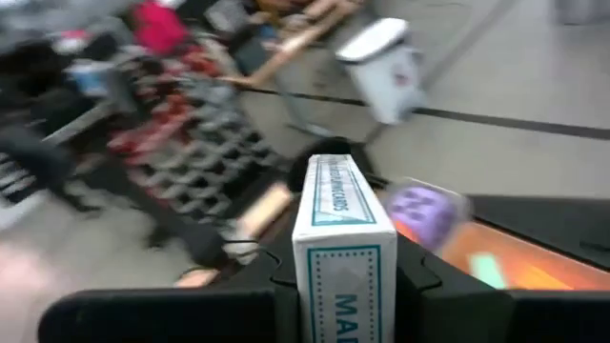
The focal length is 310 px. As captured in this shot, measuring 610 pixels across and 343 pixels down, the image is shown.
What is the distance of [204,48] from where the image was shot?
6.886ft

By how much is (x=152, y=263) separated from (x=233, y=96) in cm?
151.3

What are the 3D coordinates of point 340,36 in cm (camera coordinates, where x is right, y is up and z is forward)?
(34.3, 137.5, 308.2)

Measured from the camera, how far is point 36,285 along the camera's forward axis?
3.25 m

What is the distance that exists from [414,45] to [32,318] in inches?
174.86

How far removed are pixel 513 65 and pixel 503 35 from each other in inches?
18.78

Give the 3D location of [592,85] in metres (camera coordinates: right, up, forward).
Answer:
(1.550, 0.477, 1.649)

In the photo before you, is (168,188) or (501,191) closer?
(501,191)

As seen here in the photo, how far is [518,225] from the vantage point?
0.47 metres

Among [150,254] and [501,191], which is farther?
[150,254]

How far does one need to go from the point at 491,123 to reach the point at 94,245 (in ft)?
12.59

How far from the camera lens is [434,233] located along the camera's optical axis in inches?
19.20

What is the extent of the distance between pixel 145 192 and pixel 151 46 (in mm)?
1605

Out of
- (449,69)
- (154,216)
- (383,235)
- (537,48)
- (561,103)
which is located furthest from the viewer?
(449,69)

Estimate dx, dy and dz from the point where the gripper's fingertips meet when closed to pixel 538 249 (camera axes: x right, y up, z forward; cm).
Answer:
(31.1, -8.7, 31.1)

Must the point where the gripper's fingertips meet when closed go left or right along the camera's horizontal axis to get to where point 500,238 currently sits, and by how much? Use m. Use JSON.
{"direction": "right", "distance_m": 0.275}

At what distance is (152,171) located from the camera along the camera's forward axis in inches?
80.40

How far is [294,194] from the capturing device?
0.63 meters

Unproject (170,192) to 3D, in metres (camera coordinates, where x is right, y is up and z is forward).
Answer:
(-0.944, -0.137, 2.116)

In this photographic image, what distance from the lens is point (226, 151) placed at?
2239 mm

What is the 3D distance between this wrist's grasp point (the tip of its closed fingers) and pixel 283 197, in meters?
0.73

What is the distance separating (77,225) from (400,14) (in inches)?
192.13

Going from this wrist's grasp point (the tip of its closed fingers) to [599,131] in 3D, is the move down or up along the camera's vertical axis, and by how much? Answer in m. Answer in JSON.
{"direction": "up", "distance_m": 0.214}

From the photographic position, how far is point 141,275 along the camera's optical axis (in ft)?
8.08

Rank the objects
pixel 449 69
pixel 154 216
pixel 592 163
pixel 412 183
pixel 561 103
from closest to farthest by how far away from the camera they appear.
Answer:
1. pixel 412 183
2. pixel 154 216
3. pixel 592 163
4. pixel 561 103
5. pixel 449 69

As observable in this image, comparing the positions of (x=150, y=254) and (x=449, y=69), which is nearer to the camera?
(x=449, y=69)

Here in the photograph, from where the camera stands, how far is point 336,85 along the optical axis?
3.16 m
